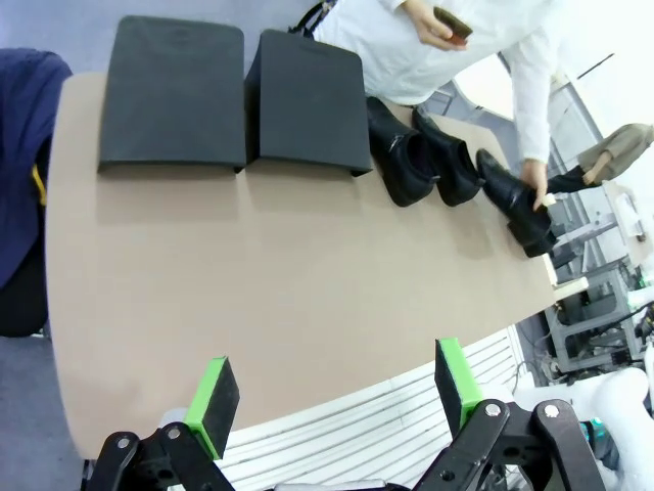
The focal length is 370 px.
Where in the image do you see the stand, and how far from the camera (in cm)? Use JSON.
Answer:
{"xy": [305, 100], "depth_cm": 59.5}

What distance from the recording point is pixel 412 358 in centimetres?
63.6

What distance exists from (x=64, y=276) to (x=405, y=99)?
82.7cm

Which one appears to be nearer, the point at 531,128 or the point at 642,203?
the point at 531,128

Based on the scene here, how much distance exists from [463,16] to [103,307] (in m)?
0.804

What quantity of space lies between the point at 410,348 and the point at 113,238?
1.693ft

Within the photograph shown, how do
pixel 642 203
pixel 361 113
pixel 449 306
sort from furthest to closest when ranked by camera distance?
pixel 642 203
pixel 449 306
pixel 361 113

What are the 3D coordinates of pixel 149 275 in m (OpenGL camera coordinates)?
(-0.241, -0.032, -0.464)

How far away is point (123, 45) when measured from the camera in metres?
0.434

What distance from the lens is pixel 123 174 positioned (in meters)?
0.486

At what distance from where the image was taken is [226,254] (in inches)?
20.94

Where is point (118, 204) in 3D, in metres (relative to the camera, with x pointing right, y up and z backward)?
(-0.299, 0.068, -0.470)

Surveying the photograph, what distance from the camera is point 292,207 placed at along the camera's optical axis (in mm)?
618

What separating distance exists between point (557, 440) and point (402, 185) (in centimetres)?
66.1

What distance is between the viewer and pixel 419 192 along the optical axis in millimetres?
708

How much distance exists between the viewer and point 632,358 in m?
1.751

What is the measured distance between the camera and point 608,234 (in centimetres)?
307.2

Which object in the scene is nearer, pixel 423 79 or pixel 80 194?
pixel 80 194
